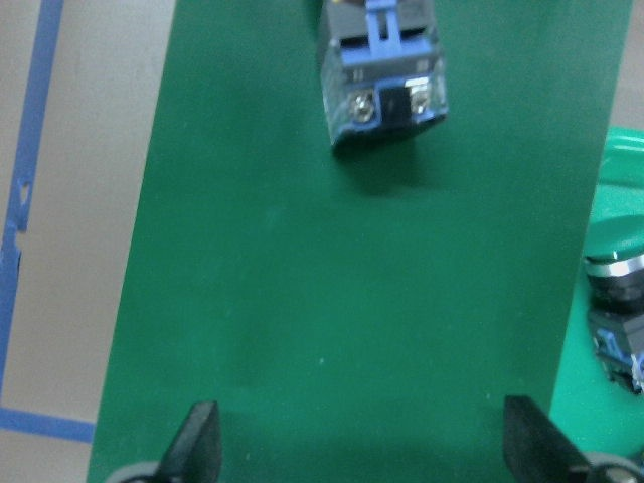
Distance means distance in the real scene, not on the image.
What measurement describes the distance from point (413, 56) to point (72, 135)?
0.17 m

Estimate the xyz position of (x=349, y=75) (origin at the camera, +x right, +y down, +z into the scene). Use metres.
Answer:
(0.007, -0.044, 0.123)

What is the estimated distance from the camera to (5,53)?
213 mm

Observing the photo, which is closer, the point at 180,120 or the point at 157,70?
the point at 180,120

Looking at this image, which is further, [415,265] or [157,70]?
[157,70]

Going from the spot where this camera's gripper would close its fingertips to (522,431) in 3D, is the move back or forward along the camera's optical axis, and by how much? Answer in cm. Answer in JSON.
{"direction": "back", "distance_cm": 3.0}

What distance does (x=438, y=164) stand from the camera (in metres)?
0.15

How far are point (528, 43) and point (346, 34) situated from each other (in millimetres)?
67

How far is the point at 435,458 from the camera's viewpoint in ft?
0.52

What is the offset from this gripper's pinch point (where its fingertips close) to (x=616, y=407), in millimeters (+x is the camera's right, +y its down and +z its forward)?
(136, 26, 75)

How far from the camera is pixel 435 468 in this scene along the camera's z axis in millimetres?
158

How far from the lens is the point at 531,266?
0.16 metres

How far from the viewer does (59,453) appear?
22.0 cm

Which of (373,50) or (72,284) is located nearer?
(373,50)

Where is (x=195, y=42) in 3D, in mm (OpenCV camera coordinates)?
(-40, -61, 144)

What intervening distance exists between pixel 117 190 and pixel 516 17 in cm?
17.9

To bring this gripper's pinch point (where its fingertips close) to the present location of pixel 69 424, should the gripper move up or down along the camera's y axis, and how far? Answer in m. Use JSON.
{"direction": "down", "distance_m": 0.029}

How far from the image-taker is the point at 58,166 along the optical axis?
216mm

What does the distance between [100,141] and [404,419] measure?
7.01 inches

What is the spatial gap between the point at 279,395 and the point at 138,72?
16.0 cm

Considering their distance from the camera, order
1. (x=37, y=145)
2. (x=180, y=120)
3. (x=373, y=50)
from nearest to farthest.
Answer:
(x=373, y=50), (x=180, y=120), (x=37, y=145)

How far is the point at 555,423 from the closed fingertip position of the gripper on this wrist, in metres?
0.13

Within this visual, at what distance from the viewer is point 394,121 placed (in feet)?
0.41

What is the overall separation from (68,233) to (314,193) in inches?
5.27

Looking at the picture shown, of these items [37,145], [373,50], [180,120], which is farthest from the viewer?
[37,145]

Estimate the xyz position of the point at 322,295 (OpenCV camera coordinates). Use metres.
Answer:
(-0.001, 0.017, 0.152)

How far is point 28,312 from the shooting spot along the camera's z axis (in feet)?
0.71
